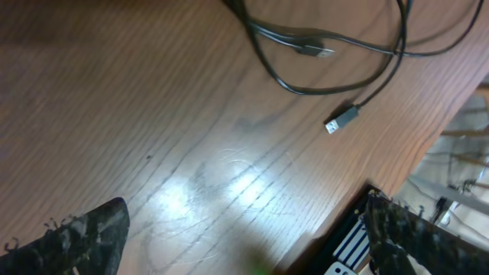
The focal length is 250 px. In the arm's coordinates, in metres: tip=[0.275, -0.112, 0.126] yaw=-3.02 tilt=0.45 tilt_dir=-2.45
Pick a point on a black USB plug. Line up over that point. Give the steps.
Black USB plug: at (345, 113)
Where the gripper would land: (184, 147)
Offset right in the picture ≈ 0.179 m
Offset up in the picture ≈ 0.025 m
Picture right, in the arm's axes = (cos(yaw), sin(yaw)) = (cos(-3.02), sin(-3.02)) = (-0.993, -0.121)
Picture up, in the arm's axes = (-sin(yaw), cos(yaw)) = (0.121, -0.993)
Move = offset right × picture right + offset up × picture up = 0.179 × (-0.993, -0.121) + 0.025 × (0.121, -0.993) = (-0.175, -0.046) m
Target = tip + move = (0.275, -0.112) + (-0.175, -0.046) = (0.100, -0.158) m
Length of the move = √((-0.175)² + (-0.046)²) = 0.181 m
Lined up before moving (within 0.02 m)? 0.181 ≥ 0.02, so no
